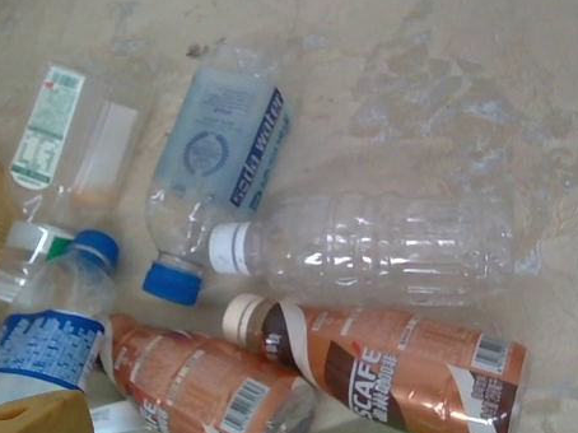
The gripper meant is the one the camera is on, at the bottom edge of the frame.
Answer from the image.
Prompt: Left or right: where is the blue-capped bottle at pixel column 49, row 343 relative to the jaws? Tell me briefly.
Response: Going by the photo, left.

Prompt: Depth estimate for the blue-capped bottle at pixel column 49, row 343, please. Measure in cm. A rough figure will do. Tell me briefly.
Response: 26 cm or so.

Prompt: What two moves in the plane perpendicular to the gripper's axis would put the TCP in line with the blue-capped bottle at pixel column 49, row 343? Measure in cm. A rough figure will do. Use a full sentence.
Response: It's 15 cm left and 9 cm down in the gripper's frame.

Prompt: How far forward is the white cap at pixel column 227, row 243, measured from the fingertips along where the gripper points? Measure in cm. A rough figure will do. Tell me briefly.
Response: 18 cm.

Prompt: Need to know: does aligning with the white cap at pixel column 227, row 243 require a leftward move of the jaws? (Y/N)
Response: Y.

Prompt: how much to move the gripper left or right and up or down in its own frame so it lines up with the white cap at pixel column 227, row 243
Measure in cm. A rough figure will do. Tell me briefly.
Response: Move 6 cm left and 6 cm down.

